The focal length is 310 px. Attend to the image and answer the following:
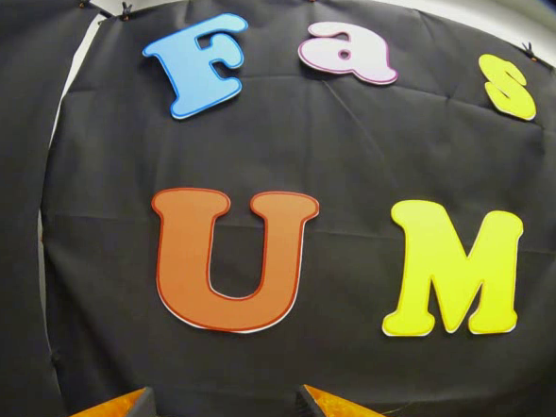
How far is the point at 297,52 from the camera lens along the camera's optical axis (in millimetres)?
620

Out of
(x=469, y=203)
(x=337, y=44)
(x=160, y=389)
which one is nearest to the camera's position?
(x=160, y=389)

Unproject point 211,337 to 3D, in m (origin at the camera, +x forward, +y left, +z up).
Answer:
(0.500, 0.120, -0.269)

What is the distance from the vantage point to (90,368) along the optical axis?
1.540 feet

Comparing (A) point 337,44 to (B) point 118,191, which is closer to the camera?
(B) point 118,191

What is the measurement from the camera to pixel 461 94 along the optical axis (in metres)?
0.596

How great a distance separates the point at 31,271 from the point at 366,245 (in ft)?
2.248

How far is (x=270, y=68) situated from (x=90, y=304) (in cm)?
69.1

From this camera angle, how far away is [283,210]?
21.94 inches

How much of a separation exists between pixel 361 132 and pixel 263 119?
0.198 m

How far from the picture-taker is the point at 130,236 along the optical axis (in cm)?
53.8

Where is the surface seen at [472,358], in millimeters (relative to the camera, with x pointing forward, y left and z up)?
(476, -442, -332)

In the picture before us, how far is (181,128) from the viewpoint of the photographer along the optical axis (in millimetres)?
592

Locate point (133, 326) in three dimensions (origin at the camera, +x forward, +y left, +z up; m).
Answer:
(0.493, 0.280, -0.255)

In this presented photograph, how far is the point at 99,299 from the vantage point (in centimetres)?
49.6

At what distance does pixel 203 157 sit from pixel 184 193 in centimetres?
9.2

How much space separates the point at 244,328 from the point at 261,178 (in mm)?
321

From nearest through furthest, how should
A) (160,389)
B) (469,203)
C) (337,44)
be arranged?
(160,389) → (469,203) → (337,44)

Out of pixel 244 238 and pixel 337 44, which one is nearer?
pixel 244 238

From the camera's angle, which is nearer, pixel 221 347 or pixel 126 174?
pixel 221 347

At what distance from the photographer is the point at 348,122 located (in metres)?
0.592

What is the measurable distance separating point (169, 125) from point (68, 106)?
0.292m

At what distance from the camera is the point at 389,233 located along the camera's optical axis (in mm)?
551
